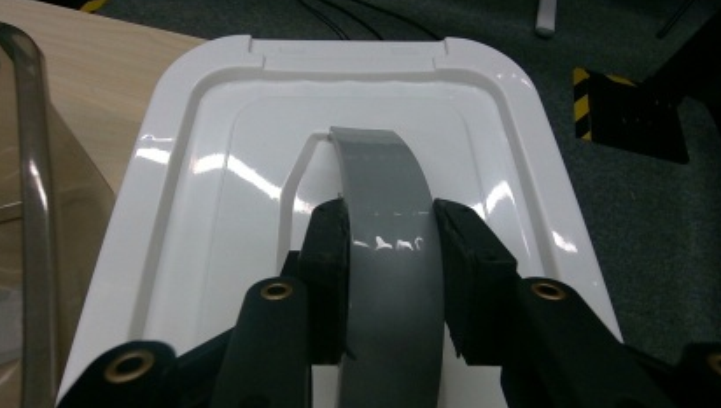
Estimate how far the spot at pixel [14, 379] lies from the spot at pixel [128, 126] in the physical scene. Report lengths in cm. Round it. It comes to 20 centimeters.
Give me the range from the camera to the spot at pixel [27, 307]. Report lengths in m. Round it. The camera is 0.13 meters from the spot at pixel [27, 307].
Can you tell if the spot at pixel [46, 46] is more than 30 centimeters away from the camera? Yes.
